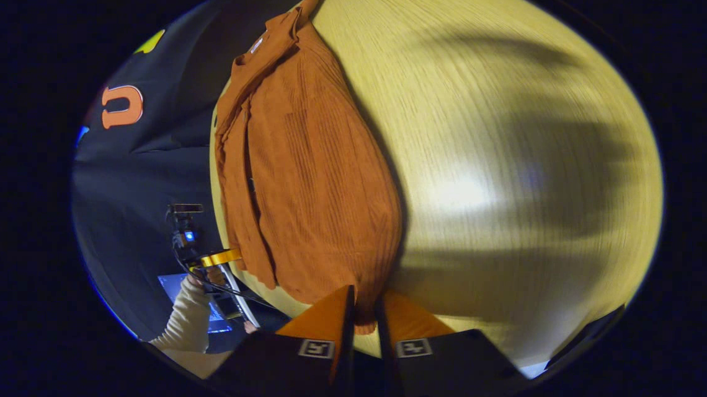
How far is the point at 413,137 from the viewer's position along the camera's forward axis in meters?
0.106

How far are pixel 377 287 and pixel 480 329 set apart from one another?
0.082 m

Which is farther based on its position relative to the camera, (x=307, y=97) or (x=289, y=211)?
(x=289, y=211)

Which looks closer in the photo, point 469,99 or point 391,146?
point 469,99

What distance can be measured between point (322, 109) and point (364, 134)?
0.055 m

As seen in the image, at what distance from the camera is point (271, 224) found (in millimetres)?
230

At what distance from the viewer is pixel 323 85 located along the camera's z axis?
142mm

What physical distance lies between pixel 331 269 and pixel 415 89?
16.9 centimetres

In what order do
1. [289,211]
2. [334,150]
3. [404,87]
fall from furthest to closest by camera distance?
1. [289,211]
2. [334,150]
3. [404,87]

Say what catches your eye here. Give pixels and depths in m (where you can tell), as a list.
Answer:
- glowing screen (172, 285)
- shirt (302, 178): 0.171 m

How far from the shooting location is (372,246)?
0.419 feet

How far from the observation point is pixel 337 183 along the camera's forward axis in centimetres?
14.6

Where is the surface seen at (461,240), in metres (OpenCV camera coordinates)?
(0.058, 0.026, 0.094)

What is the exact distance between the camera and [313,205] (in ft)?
0.552

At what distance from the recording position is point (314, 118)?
0.155 metres

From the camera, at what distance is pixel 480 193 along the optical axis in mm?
85

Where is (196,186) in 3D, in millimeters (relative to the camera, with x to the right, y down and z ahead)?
(-880, -79, 856)

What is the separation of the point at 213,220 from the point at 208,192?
0.253m
